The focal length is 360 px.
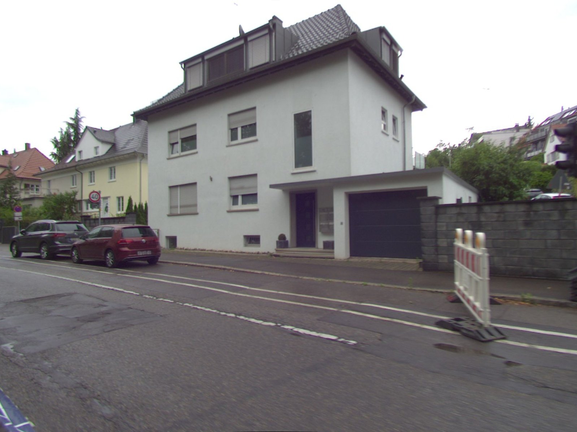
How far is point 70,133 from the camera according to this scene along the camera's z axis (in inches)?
2710

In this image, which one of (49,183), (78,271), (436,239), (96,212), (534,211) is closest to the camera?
(534,211)

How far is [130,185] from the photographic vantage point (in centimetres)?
3136

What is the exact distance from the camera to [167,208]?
756 inches

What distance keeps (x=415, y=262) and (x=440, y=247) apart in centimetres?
169

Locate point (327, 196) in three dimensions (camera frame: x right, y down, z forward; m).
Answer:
(1.48, -0.72, 13.62)

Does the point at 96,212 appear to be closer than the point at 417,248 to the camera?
No

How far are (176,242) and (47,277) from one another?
915 cm

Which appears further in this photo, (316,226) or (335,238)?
(316,226)

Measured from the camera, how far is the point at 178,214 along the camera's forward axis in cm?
1853

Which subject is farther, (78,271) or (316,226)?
(316,226)

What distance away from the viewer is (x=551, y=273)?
25.6ft

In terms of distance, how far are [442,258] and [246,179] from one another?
9353 millimetres

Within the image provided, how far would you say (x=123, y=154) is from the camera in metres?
31.6

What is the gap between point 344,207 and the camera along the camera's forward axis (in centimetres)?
1235

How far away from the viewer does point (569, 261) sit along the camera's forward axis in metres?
7.64

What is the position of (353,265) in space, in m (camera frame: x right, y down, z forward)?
(1.97, 1.45, 10.90)

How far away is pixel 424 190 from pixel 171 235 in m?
13.1

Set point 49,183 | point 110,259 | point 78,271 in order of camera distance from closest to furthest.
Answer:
point 78,271, point 110,259, point 49,183

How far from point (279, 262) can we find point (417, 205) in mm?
4749

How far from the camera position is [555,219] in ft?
25.7

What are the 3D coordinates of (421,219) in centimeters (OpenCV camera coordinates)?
(410, 12, 1121)

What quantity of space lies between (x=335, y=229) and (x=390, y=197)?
2074mm
